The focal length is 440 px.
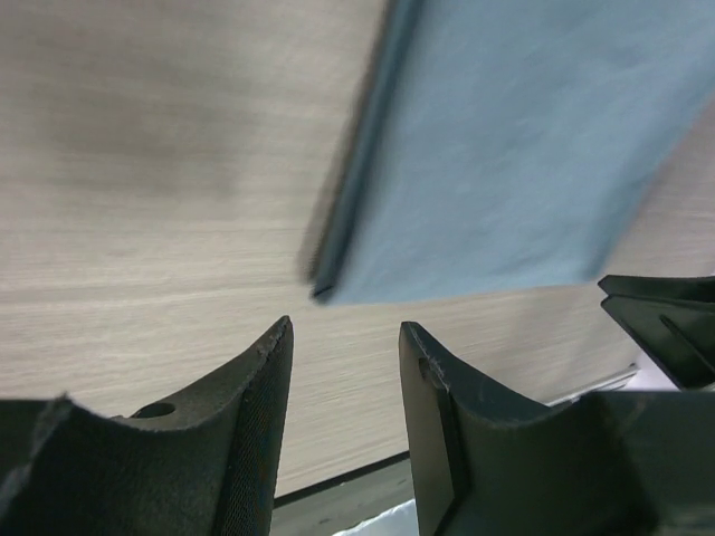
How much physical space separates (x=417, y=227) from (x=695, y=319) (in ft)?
0.692

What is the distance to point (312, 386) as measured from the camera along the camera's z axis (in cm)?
28.9

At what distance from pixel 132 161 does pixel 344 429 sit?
26.7cm

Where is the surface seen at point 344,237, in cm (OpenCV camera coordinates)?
(-0.7, -1.6, 21.4)

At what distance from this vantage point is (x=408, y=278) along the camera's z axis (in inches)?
9.37

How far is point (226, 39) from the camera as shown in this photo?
14.1 centimetres

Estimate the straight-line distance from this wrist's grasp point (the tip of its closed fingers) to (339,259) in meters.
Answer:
0.074

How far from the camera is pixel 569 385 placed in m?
0.602

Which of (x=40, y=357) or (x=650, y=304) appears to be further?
(x=650, y=304)

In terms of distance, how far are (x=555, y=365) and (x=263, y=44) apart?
0.498 metres

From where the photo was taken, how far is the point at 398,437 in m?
0.412

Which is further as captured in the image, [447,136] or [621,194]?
[621,194]

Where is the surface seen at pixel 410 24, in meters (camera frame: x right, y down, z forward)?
(0.020, -0.095, 0.167)

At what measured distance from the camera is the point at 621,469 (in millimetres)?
34

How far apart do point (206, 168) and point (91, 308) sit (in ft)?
0.244

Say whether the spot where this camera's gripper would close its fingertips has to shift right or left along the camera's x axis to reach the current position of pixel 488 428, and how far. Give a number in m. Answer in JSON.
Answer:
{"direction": "right", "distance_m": 0.019}

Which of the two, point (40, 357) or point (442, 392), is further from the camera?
point (40, 357)

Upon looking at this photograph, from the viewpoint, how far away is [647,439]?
0.107ft

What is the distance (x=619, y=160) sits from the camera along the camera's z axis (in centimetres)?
28.7

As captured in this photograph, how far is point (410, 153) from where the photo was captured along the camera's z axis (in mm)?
203

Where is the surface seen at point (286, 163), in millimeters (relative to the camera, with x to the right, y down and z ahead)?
(-30, -44, 180)

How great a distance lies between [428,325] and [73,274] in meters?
0.221

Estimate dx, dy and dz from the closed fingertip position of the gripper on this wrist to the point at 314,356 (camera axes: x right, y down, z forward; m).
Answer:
(-0.024, 0.035, 0.119)

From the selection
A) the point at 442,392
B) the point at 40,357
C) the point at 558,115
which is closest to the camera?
the point at 442,392

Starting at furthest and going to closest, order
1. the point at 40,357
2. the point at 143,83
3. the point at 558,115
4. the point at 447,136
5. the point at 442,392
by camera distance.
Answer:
the point at 558,115, the point at 447,136, the point at 40,357, the point at 143,83, the point at 442,392

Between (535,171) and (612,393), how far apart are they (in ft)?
0.793

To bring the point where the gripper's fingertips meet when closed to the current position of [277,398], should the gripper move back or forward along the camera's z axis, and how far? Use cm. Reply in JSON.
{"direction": "back", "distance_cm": 4.1}
